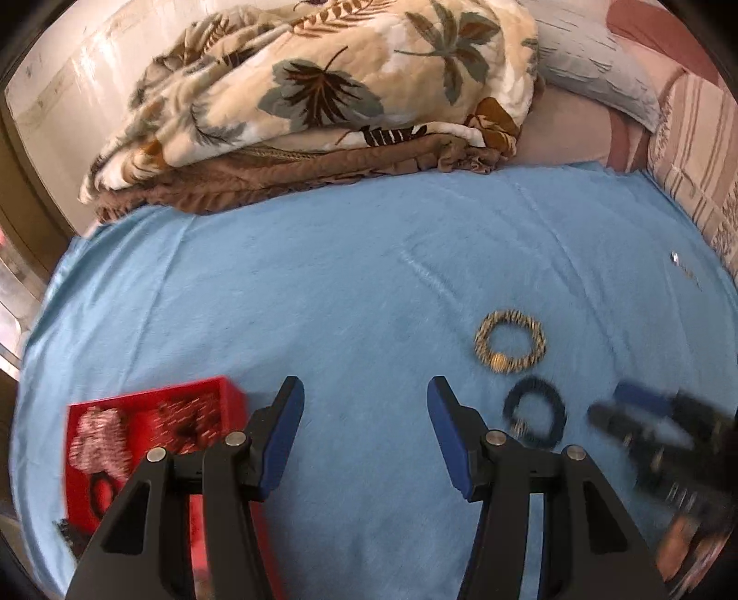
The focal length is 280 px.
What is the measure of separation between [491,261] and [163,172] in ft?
1.509

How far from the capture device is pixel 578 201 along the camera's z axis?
0.303 m

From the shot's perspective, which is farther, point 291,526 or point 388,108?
point 388,108

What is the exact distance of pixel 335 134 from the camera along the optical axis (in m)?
0.308

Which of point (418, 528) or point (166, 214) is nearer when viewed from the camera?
point (418, 528)

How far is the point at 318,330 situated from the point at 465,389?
0.414ft

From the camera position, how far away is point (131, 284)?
302 mm

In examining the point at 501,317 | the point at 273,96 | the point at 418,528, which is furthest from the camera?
the point at 273,96

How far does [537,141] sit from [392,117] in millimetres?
260

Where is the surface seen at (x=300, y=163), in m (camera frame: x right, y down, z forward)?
(-0.088, -0.194, 0.335)

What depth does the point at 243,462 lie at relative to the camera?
7.1 cm

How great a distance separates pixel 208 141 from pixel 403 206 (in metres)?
0.269

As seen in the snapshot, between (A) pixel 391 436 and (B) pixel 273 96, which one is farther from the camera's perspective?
(B) pixel 273 96

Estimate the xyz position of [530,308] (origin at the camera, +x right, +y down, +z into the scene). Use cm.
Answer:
(14.5, -0.1, 22.1)

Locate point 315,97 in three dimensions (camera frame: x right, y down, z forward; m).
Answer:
(-0.059, -0.243, 0.254)

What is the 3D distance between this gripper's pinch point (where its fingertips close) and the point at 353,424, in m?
0.073

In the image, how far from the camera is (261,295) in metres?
0.261

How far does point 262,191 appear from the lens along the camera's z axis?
36.5 centimetres

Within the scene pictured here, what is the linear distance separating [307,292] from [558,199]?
35.2 cm

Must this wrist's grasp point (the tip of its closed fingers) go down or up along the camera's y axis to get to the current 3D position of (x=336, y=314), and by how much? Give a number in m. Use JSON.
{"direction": "up", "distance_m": 0.030}

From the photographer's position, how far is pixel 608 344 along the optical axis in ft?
0.619

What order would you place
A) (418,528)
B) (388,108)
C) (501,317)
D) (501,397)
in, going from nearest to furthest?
(418,528)
(501,397)
(501,317)
(388,108)

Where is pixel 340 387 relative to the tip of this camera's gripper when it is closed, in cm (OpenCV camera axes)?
(-1.9, 2.3, 7.3)

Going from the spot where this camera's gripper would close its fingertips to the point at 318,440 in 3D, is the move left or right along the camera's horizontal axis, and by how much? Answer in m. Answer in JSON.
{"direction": "left", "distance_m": 0.034}

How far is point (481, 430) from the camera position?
0.256ft

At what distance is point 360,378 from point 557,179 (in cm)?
42.0

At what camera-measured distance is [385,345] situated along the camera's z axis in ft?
0.721
